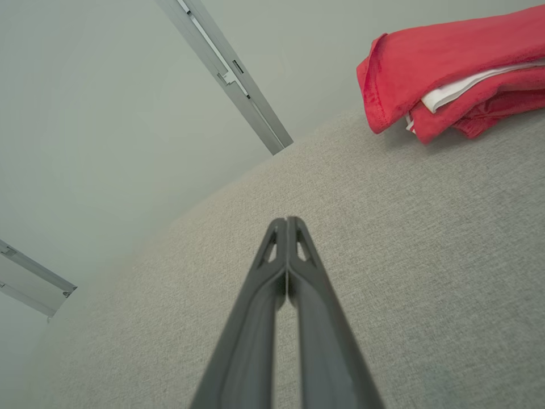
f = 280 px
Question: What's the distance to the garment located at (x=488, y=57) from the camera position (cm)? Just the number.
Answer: 21.4

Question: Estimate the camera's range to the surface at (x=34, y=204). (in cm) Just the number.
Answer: 82.3

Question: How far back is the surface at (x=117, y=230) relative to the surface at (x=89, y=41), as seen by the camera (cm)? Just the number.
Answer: 30.6

